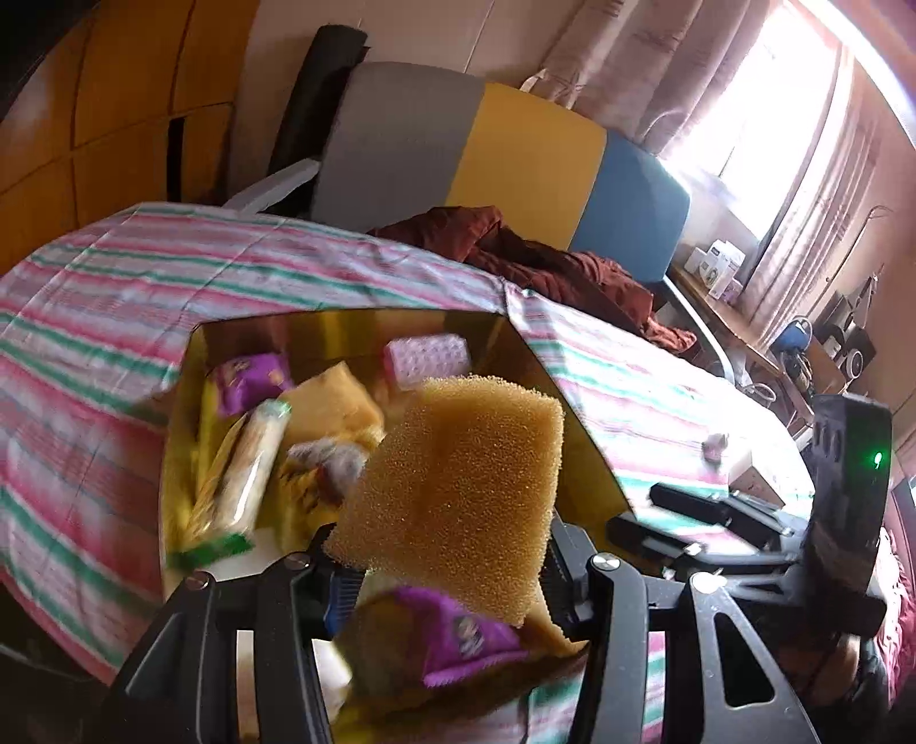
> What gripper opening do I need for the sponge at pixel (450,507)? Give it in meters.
0.043 meters
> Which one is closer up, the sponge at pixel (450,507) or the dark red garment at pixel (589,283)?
The sponge is nearer.
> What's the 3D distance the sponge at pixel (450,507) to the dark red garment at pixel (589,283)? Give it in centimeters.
Straight line: 61.4 centimeters.
